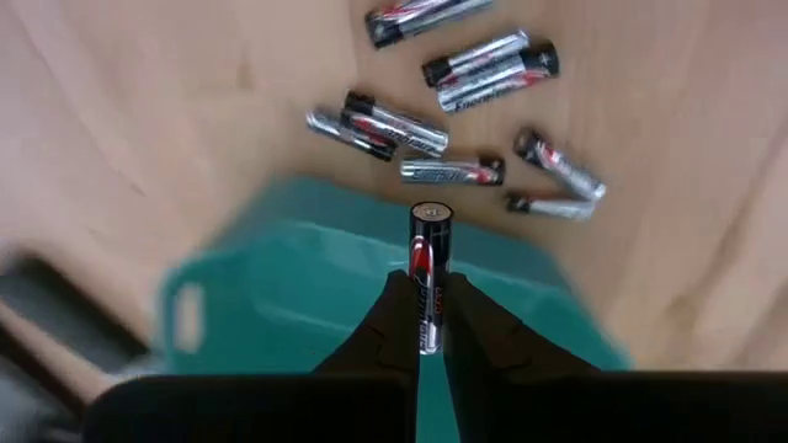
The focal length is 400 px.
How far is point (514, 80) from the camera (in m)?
0.163
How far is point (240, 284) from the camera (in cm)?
24.5
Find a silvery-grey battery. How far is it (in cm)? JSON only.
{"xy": [534, 149], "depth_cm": 18.3}
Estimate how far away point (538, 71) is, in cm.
16.1
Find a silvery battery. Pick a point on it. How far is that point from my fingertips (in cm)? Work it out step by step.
Where the fingertips would meet: at (434, 295), depth: about 11.0 cm
Silvery battery: at (483, 171), depth: about 18.9 cm
Forward = object depth - fingertip depth = 18.9 - 11.0 = 7.9 cm
Right of the fingertips: about 3.1 cm
Down from the fingertips: about -4.4 cm
Total distance = sqrt(forward^2 + right^2 + down^2) = sqrt(7.9^2 + 3.1^2 + (-4.4)^2) = 9.6 cm
